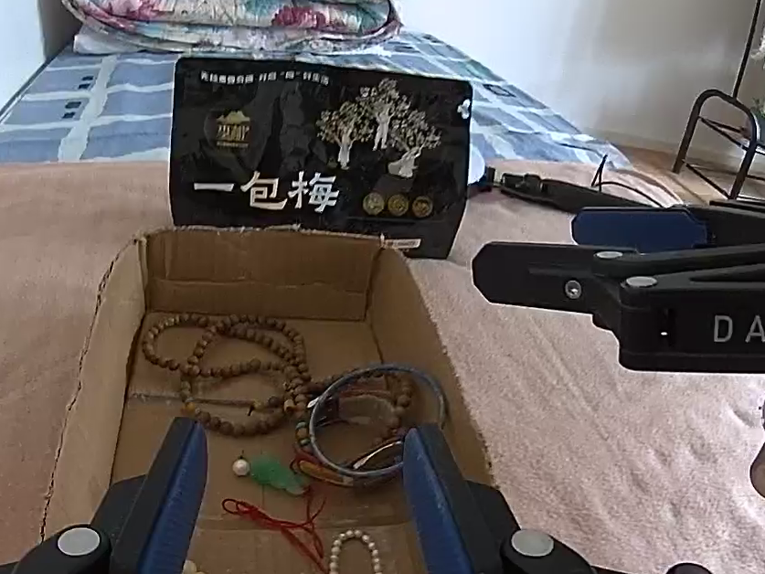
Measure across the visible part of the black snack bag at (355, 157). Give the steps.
True size ≈ 23.3 cm
Opposite edges: (172, 135), (466, 171)
Size in the image = √((466 - 172)² + (171 - 135)²) = 296 px
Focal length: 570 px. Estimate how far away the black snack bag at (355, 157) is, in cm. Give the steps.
Distance from the camera = focal length · true size / size in the image = 570 · 23.3 / 296 = 44.9 cm
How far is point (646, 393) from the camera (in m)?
0.35
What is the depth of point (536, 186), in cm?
58.6
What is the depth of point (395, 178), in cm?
44.0
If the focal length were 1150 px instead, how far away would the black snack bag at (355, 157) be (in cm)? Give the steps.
Distance from the camera = focal length · true size / size in the image = 1150 · 23.3 / 296 = 90.5 cm
